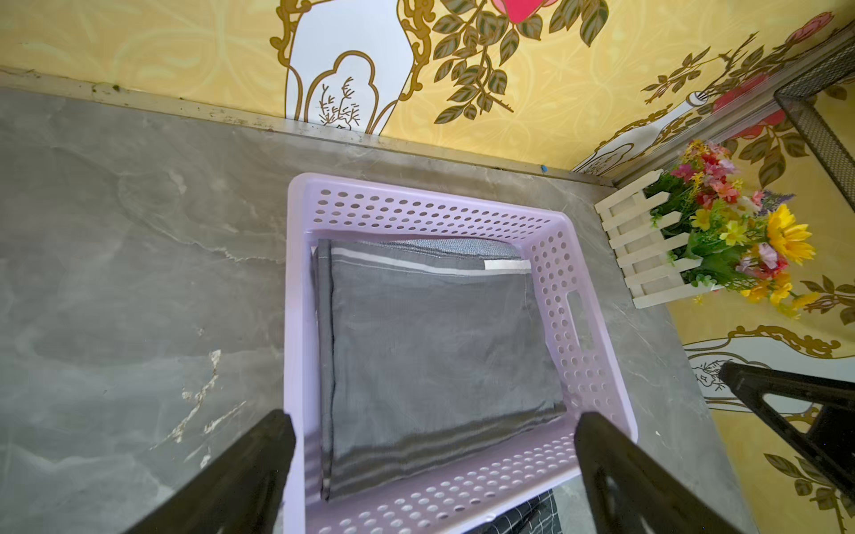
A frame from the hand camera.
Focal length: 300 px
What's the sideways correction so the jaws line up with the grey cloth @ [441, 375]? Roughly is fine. right by 1 cm
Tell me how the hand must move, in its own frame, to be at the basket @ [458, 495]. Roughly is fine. right by 2 cm, then down by 17 cm, then forward by 7 cm
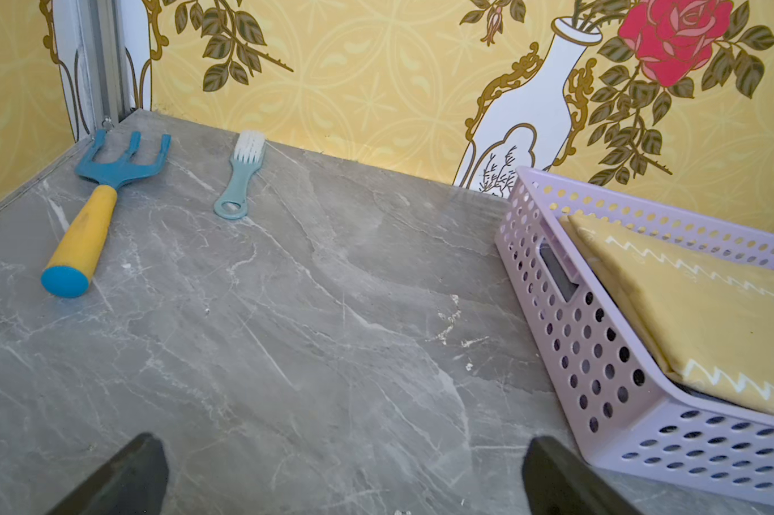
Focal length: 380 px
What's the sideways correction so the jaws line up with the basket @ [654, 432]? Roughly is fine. right by 17 cm
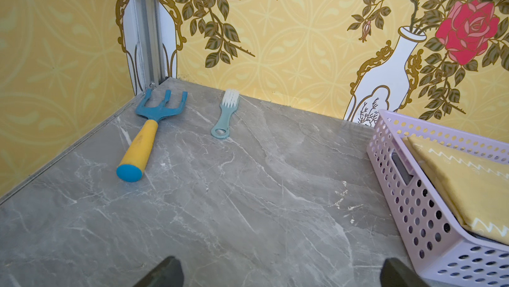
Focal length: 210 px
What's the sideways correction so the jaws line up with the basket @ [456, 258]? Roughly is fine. right by 17 cm
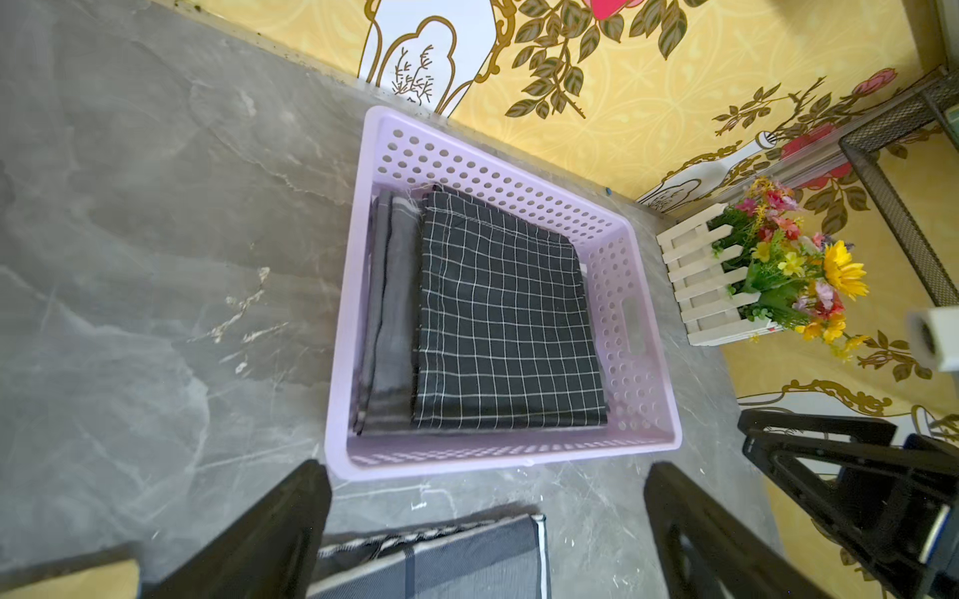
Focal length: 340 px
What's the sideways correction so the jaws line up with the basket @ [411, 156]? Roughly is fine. left by 7 cm
